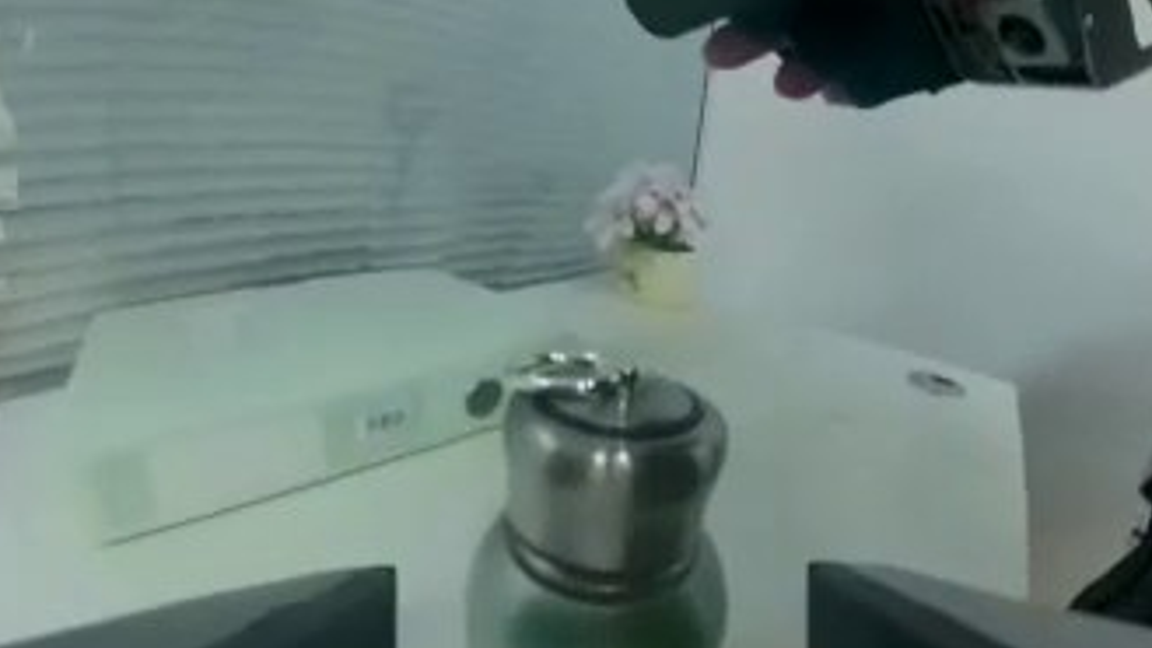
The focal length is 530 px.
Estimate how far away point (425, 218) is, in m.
0.570
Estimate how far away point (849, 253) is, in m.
0.855
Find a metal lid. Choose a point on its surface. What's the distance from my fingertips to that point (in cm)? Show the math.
Where the fingertips would meet: pixel (648, 559), depth ≈ 11.0 cm
Metal lid: pixel (611, 464), depth ≈ 10.1 cm
Forward = object depth − fingertip depth = 10.1 − 11.0 = -0.9 cm
Right of the fingertips ≈ -0.8 cm
Down from the fingertips ≈ -2.5 cm
Distance = √(forward² + right² + down²) = √((-0.9)² + (-0.8)² + (-2.5)²) = 2.8 cm
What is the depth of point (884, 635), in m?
0.065
